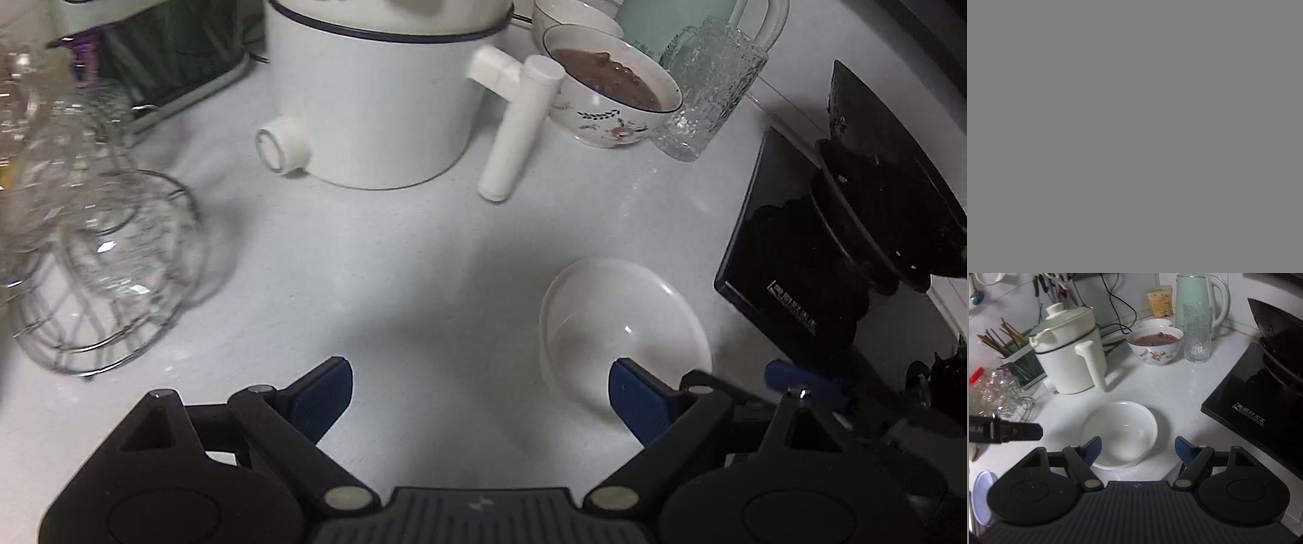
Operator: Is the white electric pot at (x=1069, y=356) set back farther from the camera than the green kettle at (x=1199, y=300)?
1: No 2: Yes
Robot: 1
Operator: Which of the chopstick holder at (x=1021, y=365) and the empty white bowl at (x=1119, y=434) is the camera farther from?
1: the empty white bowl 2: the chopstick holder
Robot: 2
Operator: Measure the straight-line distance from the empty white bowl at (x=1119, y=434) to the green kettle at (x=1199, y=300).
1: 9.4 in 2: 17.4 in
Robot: 2
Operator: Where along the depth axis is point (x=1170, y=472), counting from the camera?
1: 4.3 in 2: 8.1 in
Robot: 2
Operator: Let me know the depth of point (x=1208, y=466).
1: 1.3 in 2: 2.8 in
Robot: 2
